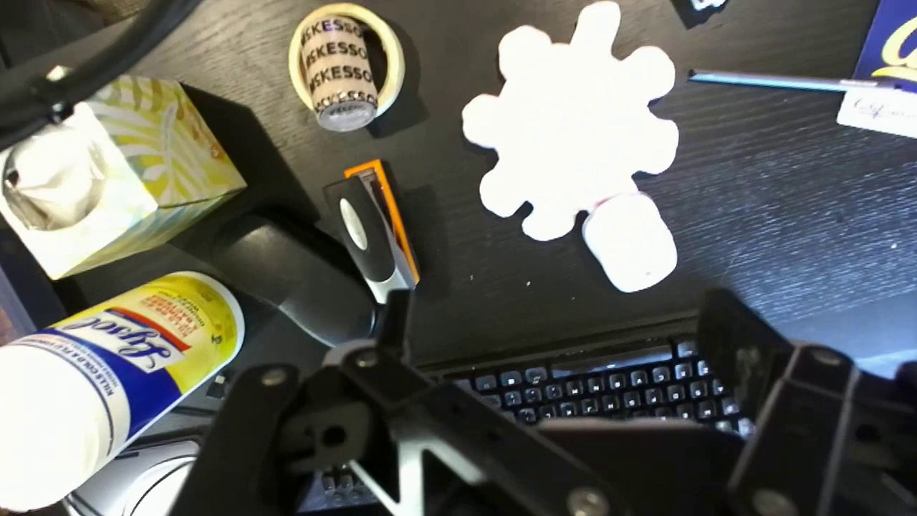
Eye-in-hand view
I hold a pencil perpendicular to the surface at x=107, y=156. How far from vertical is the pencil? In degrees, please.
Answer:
17
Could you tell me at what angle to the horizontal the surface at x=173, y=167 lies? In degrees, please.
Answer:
89
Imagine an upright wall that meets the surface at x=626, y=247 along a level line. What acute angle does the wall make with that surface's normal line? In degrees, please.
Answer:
10
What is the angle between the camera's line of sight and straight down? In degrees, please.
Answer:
16
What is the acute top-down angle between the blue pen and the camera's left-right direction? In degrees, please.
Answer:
4
